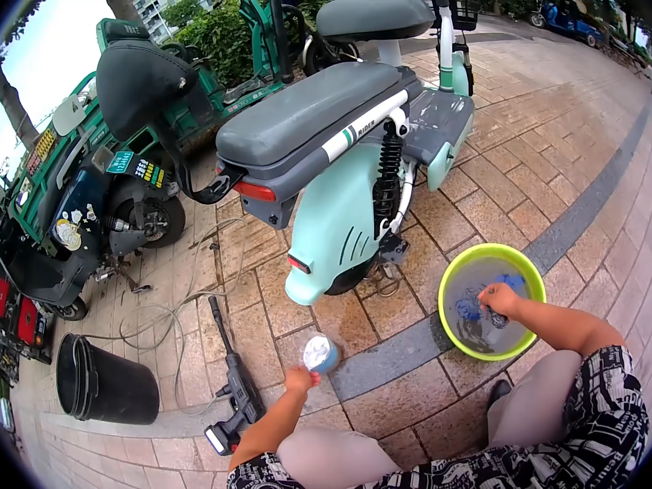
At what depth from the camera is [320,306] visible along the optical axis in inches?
31.86

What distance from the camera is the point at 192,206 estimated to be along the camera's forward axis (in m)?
1.367

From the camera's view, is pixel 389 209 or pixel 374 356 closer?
pixel 389 209

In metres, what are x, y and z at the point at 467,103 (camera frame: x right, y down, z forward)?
(0.552, -0.549, 0.752)

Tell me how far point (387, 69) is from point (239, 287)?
0.879 meters

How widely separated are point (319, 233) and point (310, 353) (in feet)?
1.259

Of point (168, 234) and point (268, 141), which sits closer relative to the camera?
point (268, 141)

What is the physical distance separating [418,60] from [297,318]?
2.249m

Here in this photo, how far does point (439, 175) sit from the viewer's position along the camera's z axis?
2.026 feet

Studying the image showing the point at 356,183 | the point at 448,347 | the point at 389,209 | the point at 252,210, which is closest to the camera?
the point at 252,210

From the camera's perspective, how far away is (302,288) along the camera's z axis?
0.527 m

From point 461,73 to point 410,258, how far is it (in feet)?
2.747

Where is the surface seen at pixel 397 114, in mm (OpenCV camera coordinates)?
(127, -230, 391)

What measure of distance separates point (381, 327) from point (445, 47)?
102.5cm

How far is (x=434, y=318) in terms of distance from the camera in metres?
0.686

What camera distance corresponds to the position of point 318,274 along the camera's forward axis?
0.509 metres

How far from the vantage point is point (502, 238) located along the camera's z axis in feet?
2.403

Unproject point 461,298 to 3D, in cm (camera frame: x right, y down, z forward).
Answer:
(38.0, 15.7, 62.1)

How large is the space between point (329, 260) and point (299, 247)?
64 mm

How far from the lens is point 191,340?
0.873 m

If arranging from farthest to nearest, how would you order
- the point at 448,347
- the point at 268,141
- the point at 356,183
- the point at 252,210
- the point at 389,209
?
the point at 448,347 > the point at 389,209 > the point at 356,183 > the point at 252,210 > the point at 268,141

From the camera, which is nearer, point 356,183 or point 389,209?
point 356,183

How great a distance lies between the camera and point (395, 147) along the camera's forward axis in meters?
0.431
